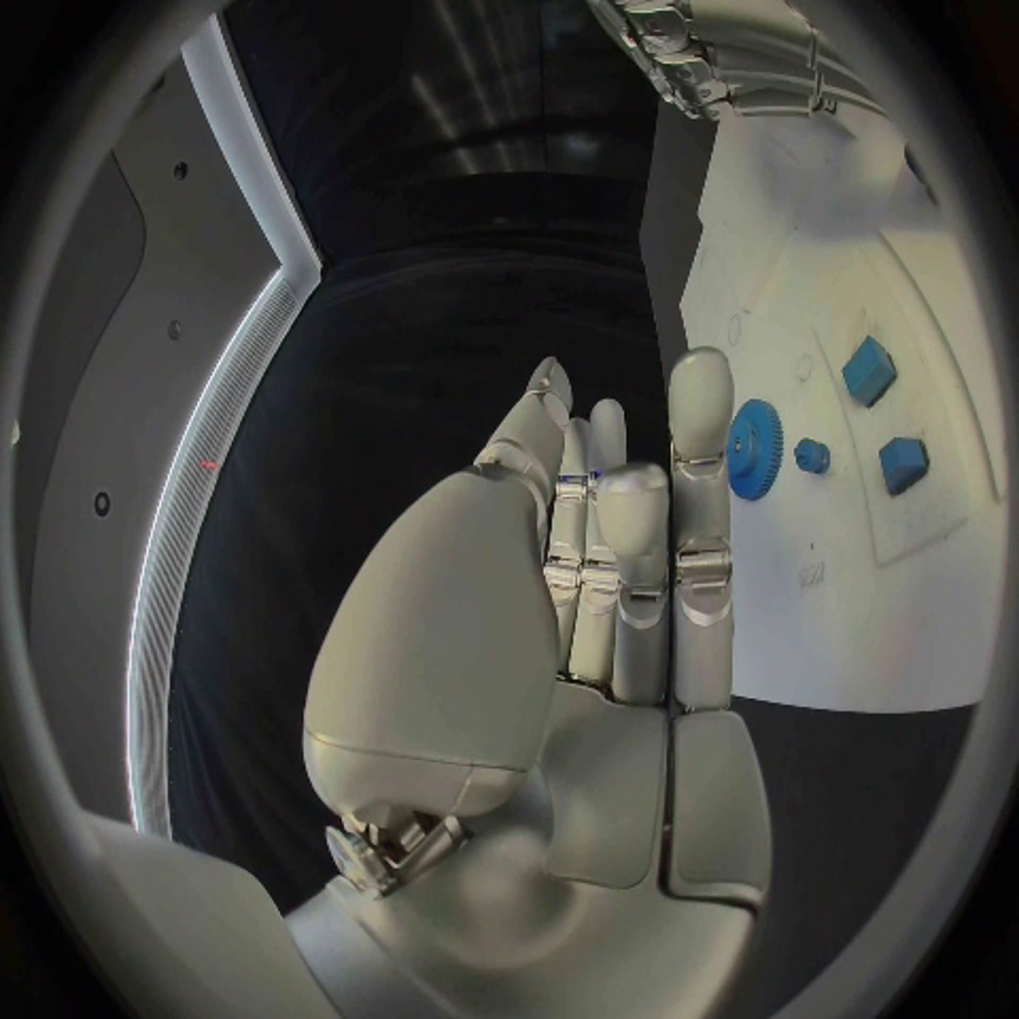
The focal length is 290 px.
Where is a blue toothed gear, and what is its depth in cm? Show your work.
Pixel: (754, 434)
Edges: (754, 400), (754, 499)
Size in pixels = 499 - 400 = 99 px
True size ≈ 5.8 cm
Depth = focal length × true size / size in pixels = 290 × 5.8 / 99 = 17.0 cm
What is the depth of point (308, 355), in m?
1.114
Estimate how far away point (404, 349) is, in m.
0.953
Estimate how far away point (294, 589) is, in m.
0.734
